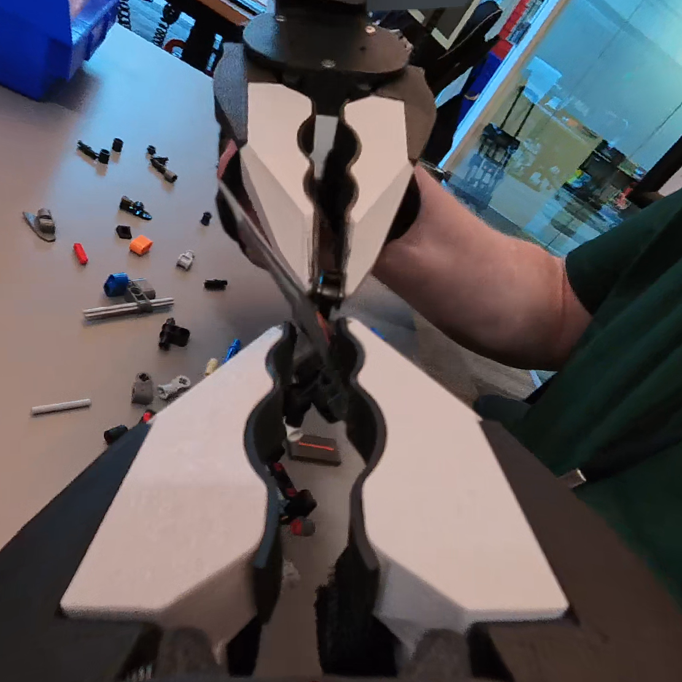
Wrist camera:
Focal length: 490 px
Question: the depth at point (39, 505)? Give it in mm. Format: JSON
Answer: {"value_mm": 175}

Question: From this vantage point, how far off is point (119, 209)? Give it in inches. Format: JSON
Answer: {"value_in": 13.3}

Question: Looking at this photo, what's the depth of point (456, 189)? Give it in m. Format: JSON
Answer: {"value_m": 4.444}

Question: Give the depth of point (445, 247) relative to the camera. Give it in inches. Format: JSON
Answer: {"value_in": 14.1}

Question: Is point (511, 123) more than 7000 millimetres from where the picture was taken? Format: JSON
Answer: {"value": false}

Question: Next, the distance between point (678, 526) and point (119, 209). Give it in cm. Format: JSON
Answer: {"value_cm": 37.9}

